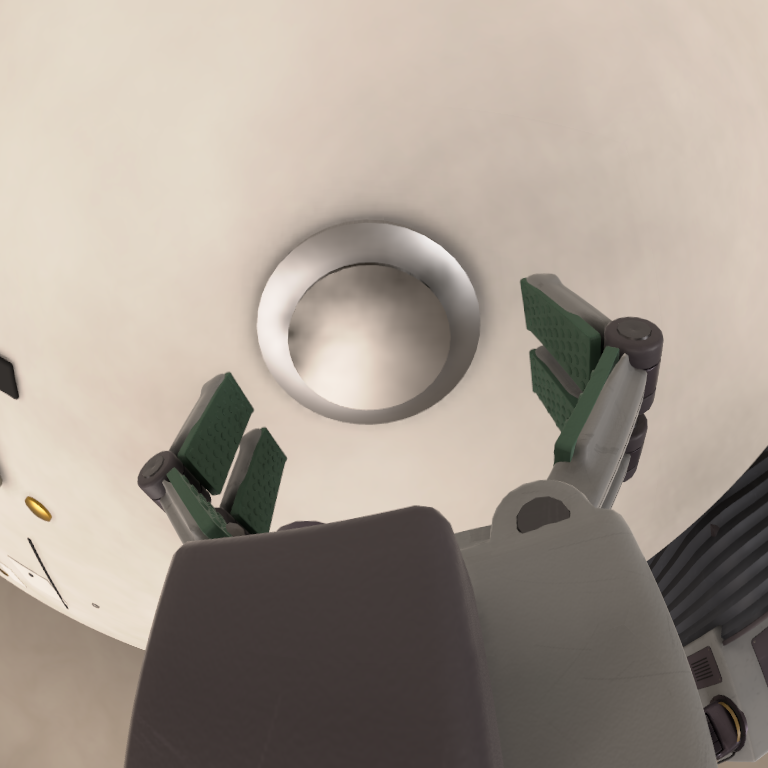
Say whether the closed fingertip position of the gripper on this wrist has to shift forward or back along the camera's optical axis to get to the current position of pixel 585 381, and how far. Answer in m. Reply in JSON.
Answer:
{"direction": "back", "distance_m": 0.050}

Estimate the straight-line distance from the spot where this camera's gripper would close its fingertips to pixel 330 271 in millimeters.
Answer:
54

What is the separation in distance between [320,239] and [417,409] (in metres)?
0.103

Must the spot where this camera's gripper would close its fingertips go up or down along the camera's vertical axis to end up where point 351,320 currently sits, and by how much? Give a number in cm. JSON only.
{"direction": "up", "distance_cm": 2.7}

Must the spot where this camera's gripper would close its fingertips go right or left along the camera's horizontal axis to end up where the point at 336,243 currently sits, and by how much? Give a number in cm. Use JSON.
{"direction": "left", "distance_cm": 2.1}

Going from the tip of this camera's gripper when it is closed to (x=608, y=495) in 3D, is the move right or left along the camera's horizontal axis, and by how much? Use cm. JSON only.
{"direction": "right", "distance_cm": 5.8}

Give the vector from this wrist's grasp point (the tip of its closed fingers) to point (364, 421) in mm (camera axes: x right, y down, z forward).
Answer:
(-12, 23, 63)

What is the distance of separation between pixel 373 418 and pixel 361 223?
4.10 inches

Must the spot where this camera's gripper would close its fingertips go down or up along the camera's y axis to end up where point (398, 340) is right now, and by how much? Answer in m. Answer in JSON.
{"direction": "up", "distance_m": 0.019}

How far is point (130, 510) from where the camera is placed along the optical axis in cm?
26.6

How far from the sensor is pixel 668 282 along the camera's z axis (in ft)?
0.543

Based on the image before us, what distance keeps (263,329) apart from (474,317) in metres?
0.102

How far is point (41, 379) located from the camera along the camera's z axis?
180 millimetres

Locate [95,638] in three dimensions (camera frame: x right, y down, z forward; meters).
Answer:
(-1.489, 1.313, 1.059)

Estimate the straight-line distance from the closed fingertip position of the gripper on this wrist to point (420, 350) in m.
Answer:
0.037

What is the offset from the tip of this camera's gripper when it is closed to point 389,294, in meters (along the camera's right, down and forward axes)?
(0.001, -0.037, 0.014)

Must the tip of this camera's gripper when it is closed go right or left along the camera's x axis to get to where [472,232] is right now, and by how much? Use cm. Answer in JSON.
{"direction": "right", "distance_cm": 4.0}

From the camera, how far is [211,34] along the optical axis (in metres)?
0.089

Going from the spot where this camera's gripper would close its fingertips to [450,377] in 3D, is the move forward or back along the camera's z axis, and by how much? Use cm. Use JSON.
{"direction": "forward", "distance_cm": 4.7}

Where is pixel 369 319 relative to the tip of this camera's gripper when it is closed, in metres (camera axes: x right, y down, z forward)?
(-0.008, -0.027, 0.020)
